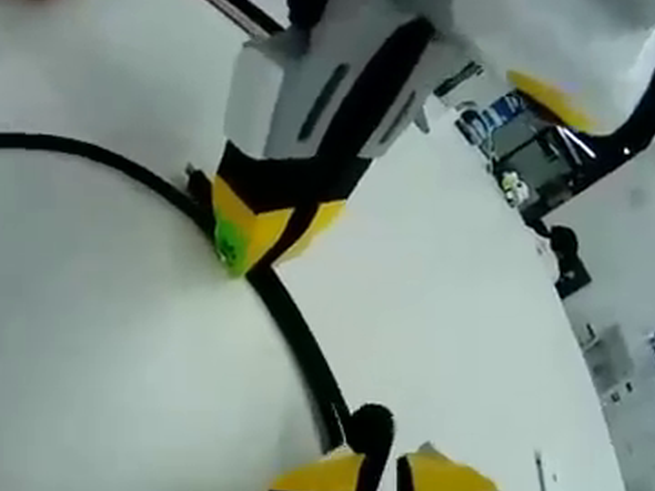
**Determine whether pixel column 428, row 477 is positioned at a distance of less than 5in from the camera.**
yes

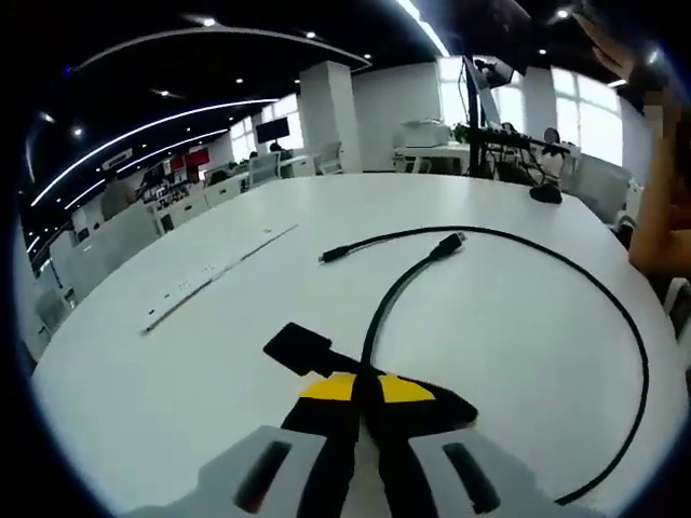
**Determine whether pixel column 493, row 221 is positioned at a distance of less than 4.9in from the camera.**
no

